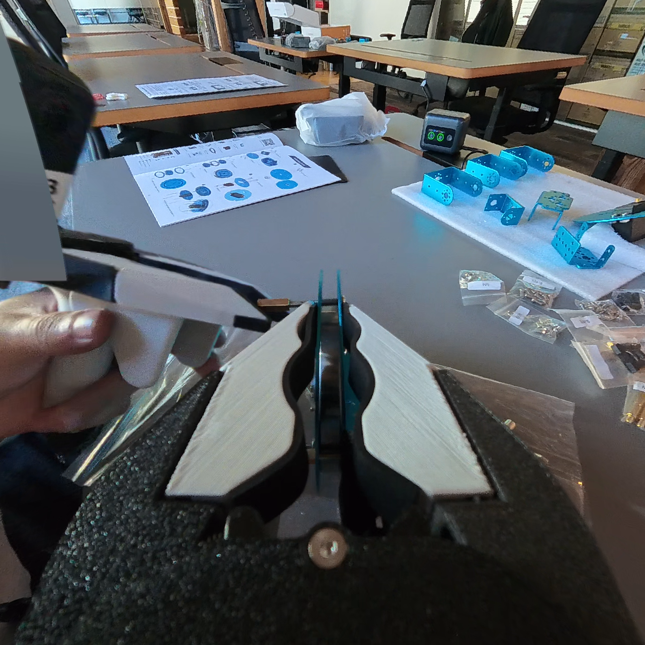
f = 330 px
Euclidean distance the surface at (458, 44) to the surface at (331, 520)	2712 mm
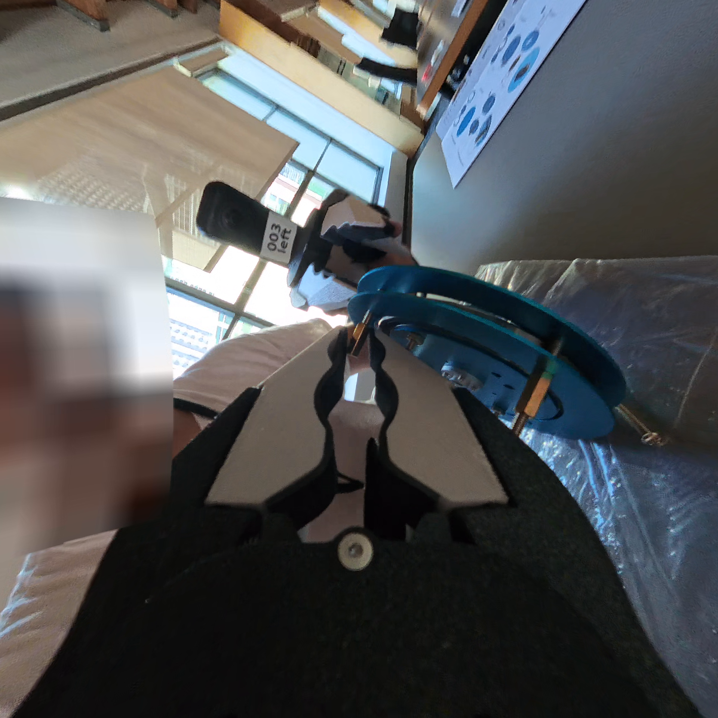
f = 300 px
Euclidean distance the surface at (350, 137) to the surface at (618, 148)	5115 mm
